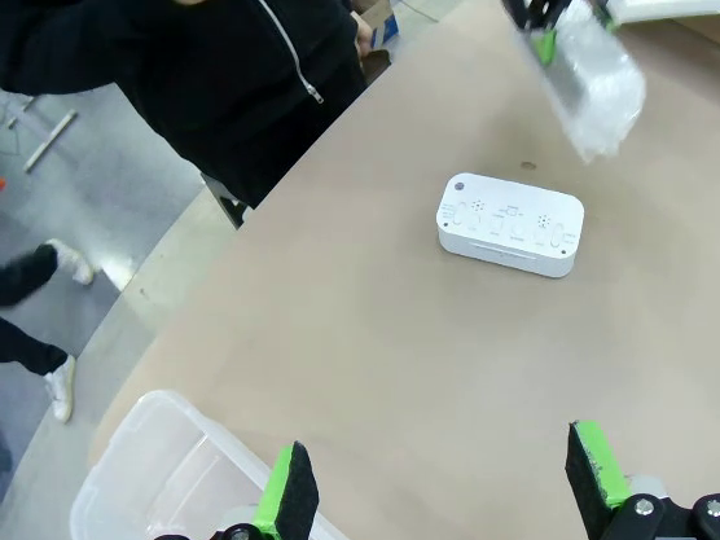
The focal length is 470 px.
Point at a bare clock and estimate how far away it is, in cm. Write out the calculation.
Position in the image: (509, 224)
Edges: (439, 206), (579, 241)
Span in pixels = √((579 − 439)² + (241 − 206)²) = 144 px
Actual span ≈ 13.6 cm
Depth = focal length × actual span ÷ span in pixels = 470 × 13.6 ÷ 144 = 44.4 cm
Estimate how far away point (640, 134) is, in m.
0.487
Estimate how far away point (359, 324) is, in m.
0.465
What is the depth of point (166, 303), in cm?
152.7
